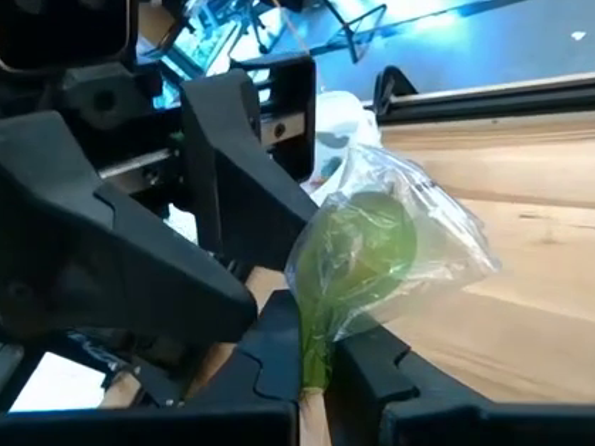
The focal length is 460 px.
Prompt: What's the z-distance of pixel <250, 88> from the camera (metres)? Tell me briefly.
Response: The distance from the camera to pixel <250, 88> is 0.160m.

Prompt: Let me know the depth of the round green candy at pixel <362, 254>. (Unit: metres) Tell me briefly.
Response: The camera is separated from the round green candy at pixel <362, 254> by 0.091m.

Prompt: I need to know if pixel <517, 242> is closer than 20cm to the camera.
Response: No

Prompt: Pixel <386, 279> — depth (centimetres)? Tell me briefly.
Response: Pixel <386, 279> has a depth from the camera of 8.8cm.

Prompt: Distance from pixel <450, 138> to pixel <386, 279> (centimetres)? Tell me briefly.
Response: The direct distance between pixel <386, 279> and pixel <450, 138> works out to 45.1cm.

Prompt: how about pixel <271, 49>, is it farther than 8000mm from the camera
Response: No

